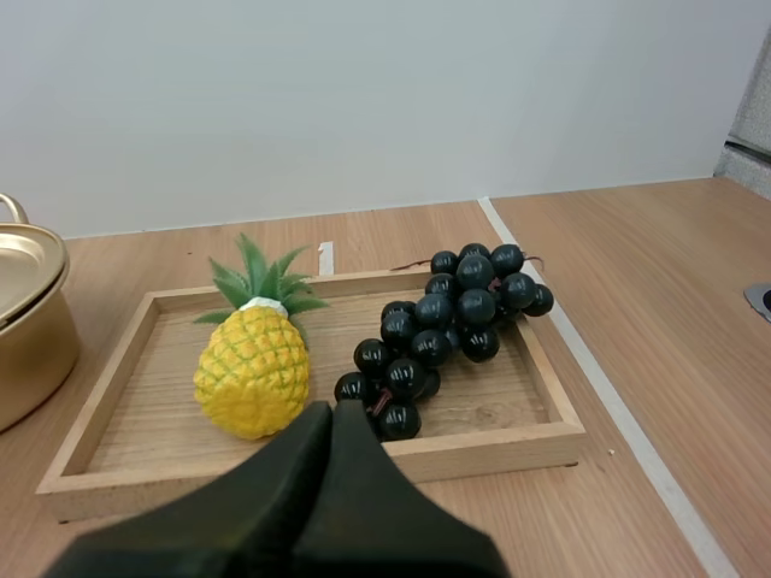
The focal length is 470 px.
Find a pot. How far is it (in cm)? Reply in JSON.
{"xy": [39, 337], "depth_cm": 27.3}
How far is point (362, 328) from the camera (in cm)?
32.3
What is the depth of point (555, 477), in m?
0.230
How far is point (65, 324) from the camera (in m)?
0.301
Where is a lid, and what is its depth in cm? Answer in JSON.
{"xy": [33, 253], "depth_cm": 29.8}
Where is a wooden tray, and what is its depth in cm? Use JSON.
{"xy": [140, 446], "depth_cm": 25.3}
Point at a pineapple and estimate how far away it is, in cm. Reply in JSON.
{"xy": [249, 379], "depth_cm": 21.9}
